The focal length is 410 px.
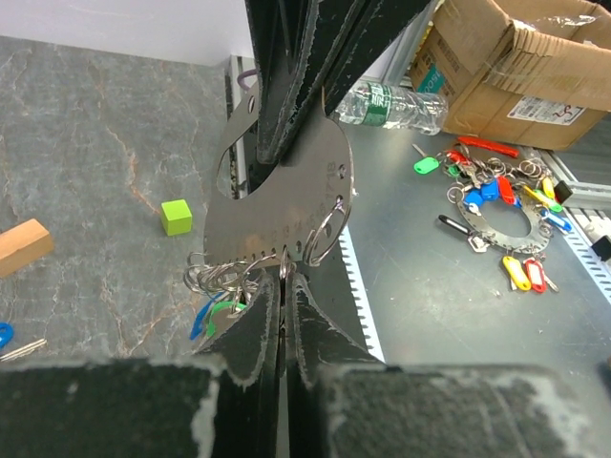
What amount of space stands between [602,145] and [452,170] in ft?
9.15

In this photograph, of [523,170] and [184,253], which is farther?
[523,170]

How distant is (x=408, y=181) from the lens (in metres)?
0.59

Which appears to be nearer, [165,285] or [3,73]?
[165,285]

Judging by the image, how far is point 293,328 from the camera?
9.4 cm

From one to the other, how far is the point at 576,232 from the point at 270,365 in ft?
2.22

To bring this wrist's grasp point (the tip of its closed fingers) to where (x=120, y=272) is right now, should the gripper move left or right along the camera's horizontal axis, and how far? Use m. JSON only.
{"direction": "left", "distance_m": 0.166}

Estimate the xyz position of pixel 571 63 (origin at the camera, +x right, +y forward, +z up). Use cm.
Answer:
(37.4, 59.3, 23.4)

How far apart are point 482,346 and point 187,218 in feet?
1.09

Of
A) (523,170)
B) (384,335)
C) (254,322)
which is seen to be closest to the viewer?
(254,322)

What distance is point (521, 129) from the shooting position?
70.8 centimetres

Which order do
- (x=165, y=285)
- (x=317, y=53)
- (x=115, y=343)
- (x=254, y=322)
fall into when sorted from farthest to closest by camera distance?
(x=165, y=285) → (x=115, y=343) → (x=317, y=53) → (x=254, y=322)

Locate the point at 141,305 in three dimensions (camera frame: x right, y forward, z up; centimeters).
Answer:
(-14.8, 36.4, -6.9)

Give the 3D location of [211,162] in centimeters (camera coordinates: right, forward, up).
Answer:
(-11.8, 51.3, 8.3)

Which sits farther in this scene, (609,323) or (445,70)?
(445,70)

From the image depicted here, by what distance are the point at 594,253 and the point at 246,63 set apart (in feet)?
1.99

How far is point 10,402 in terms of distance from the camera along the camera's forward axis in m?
0.03

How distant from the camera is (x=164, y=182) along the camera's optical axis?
47.0cm

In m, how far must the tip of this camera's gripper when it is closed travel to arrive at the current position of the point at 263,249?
0.02

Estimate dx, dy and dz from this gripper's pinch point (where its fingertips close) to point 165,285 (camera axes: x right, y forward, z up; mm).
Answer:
(-124, 235, -35)

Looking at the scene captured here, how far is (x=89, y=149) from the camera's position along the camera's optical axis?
0.47m

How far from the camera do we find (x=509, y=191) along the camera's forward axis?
23.96 inches

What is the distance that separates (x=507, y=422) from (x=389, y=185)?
1.828 feet

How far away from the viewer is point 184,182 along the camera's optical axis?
479 millimetres

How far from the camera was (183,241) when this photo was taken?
0.42 meters

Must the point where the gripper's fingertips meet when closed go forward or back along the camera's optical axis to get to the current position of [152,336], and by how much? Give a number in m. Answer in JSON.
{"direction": "forward", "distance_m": 0.200}

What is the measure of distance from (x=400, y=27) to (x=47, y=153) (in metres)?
0.46
